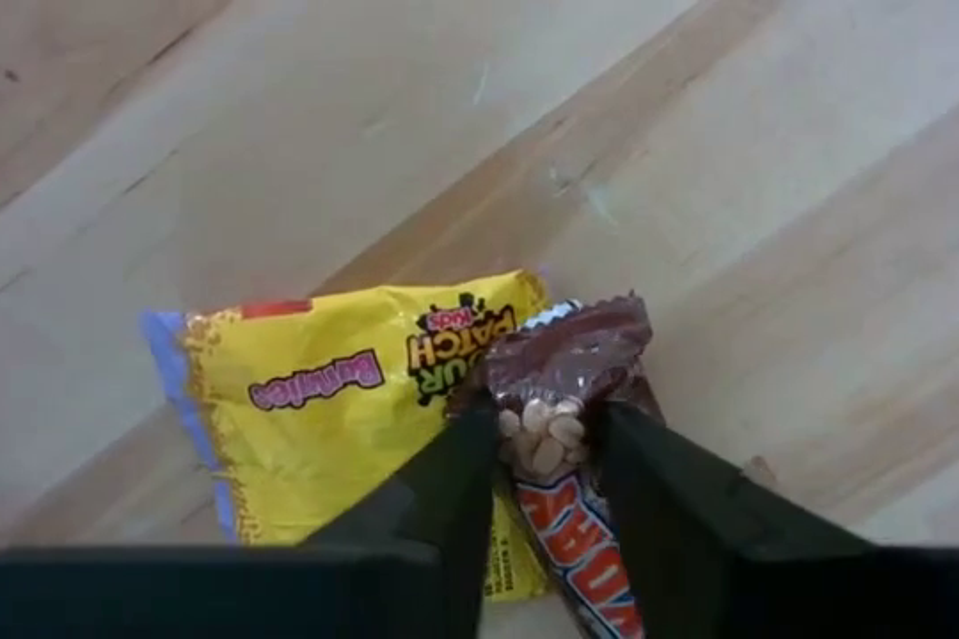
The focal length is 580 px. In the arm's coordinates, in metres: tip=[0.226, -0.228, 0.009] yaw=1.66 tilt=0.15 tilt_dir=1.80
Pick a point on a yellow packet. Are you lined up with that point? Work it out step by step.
Yellow packet: pixel (311, 380)
Spot straight below the gripper: (550, 425)
Error right in the image ≈ -0.044 m
Error up in the image ≈ 0.009 m
Image right, in the arm's axes = (cos(yaw), sin(yaw)) = (cos(1.66), sin(1.66)) = (-0.089, 0.996)
Image up, in the arm's axes = (-sin(yaw), cos(yaw)) = (-0.996, -0.089)
Move = error right × image right + error up × image up = -0.044 × (-0.089, 0.996) + 0.009 × (-0.996, -0.089) = (-0.005, -0.045) m
Target = tip + move = (0.226, -0.228) + (-0.005, -0.045) = (0.221, -0.273) m
Length of the move = √((-0.005)² + (-0.045)²) = 0.045 m
Lined up (within 0.02 m)? 0.045 ≥ 0.02, so no
